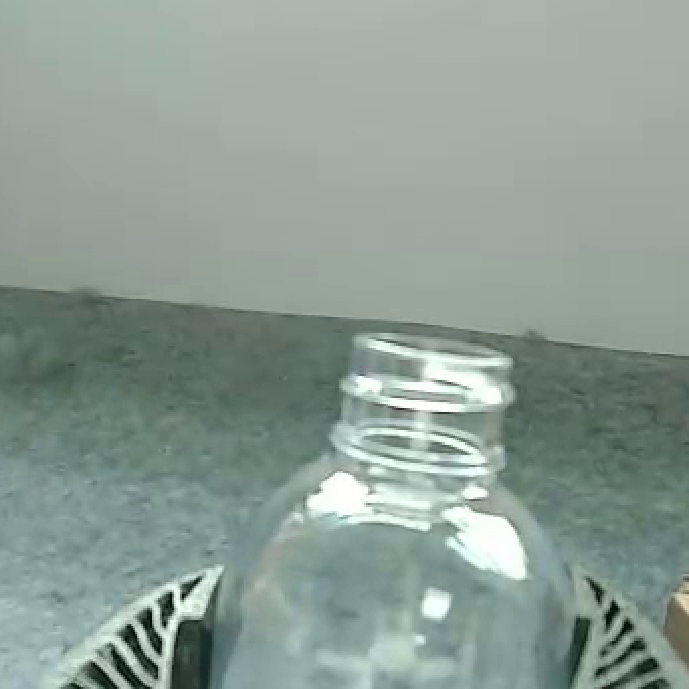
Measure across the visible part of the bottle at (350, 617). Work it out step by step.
True span ≈ 5.2 cm
Opposite edges: (221, 612), (570, 628)
Span in the image = √((570 − 221)² + (628 − 612)²) = 349 px
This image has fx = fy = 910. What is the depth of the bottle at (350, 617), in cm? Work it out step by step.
Distance = focal length × true span / span in the image = 910 × 5.2 / 349 = 13.6 cm
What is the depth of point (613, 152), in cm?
41.8
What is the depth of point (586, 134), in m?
0.417
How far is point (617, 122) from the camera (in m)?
0.411
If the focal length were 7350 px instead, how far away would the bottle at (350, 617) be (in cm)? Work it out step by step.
Distance = focal length × true span / span in the image = 7350 × 5.2 / 349 = 109.5 cm
